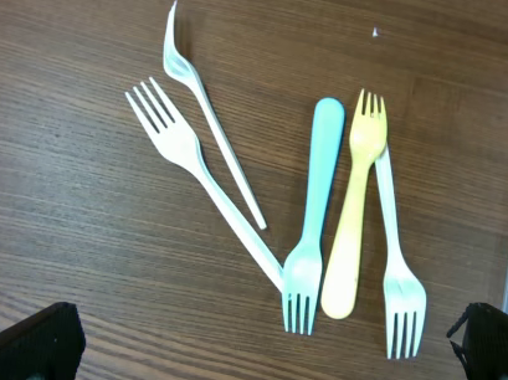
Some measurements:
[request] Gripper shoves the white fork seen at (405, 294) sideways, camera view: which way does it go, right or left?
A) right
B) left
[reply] A) right
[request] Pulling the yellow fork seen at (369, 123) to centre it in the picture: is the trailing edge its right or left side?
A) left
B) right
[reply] B) right
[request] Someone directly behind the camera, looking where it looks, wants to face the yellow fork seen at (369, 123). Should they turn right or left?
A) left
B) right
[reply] B) right
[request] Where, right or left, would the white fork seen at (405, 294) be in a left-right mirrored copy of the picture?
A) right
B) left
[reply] B) left
